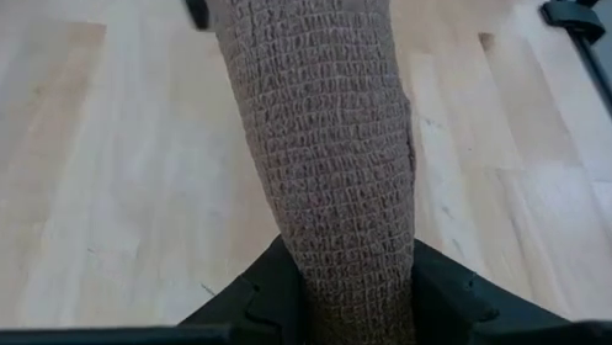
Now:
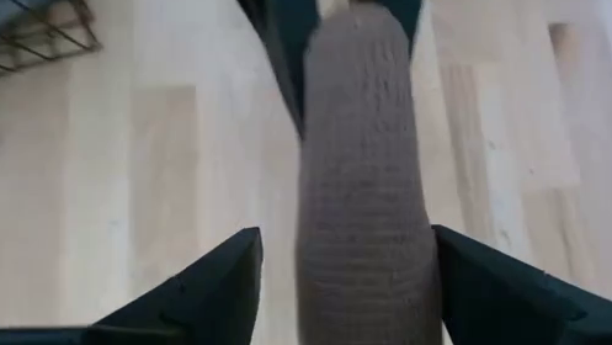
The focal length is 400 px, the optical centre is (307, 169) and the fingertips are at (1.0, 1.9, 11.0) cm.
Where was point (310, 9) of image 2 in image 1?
out of view
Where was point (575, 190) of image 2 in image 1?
[518, 173]
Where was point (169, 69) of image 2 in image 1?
[81, 7]
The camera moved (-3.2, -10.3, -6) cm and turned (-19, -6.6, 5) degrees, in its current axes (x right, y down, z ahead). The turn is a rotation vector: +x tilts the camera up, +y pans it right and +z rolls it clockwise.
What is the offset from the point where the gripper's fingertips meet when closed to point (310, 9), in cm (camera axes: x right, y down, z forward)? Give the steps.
Match in image 1: out of view, so can't triangulate
Depth by eye ≈ 9.8 cm
Right of the camera = (x - centre x) · depth / focal length = (310 - 307) · 9.8 / 400 = 0.1 cm
Down from the camera = (y - centre y) · depth / focal length = (9 - 169) · 9.8 / 400 = -3.9 cm
Offset = (right, down, depth) - fingertips = (0.1, -3.9, 9.8) - (1.0, 1.9, 11.0) = (-0.9, -5.8, -1.2) cm
Between the fingers? no
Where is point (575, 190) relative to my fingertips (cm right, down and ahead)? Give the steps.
Match in image 1: (518, 173)
Lens distortion: small
With the camera's turn undone = (518, 173) rotated by (19, 6.6, -5) degrees = (591, 7)
Parallax in y = 7 - 190 = -183 px
Pixels from centre = 7 - 169 = -162 px
Depth = (focal length · move down - pixels from centre · move ahead) / parallax = (400 · (-10.3) - (-162) · (-6)) / (-183) = (-4120 - 972) / (-183) = -5092 / (-183) = 27.8 cm
Right of the camera ≈ 18.9 cm
Down from the camera ≈ 1.5 cm
Offset = (right, down, depth) - fingertips = (18.9, 1.5, 27.8) - (1.0, 1.9, 11.0) = (17.9, -0.4, 16.8) cm
Between the fingers? no
